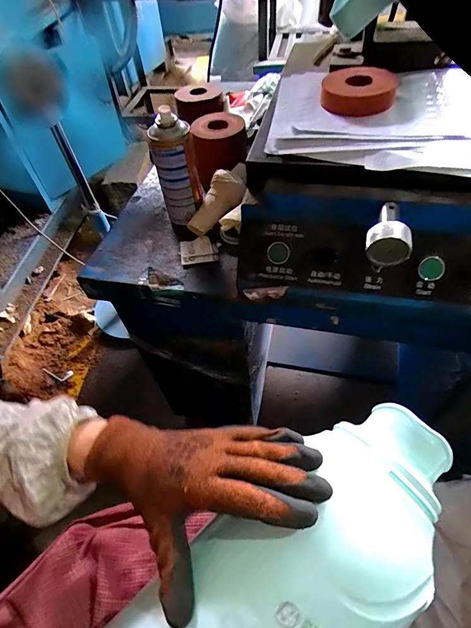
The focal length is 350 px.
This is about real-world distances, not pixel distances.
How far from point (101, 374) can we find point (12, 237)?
640 millimetres

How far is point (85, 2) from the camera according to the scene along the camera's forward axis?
4.254ft

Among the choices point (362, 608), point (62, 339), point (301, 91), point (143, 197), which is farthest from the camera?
point (62, 339)

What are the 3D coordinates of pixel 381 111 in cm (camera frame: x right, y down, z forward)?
(19.5, -27.0, 46.9)

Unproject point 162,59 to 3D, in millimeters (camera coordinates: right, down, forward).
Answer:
(-479, -1670, 2311)

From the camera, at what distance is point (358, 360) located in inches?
40.55

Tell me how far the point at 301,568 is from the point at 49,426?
0.213 metres

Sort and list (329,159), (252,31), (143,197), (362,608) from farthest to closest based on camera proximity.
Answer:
(252,31) > (143,197) > (329,159) > (362,608)

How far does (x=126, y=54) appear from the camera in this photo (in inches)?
68.73

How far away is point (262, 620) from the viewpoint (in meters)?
0.216

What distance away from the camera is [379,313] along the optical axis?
1.516 ft

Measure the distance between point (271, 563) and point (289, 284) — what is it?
31.7 centimetres

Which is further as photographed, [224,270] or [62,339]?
[62,339]

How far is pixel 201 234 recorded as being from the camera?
1.978 ft

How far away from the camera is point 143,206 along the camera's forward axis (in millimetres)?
681

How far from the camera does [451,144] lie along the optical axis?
0.405m

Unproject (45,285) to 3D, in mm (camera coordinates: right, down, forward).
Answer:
(-791, -117, 1467)

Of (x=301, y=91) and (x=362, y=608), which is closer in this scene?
(x=362, y=608)

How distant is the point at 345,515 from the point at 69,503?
9.08 inches

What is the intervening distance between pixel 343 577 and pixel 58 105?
129.4 cm

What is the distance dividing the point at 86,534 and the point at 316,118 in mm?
591

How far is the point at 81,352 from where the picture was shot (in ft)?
4.367

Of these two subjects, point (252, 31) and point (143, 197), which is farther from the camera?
point (252, 31)
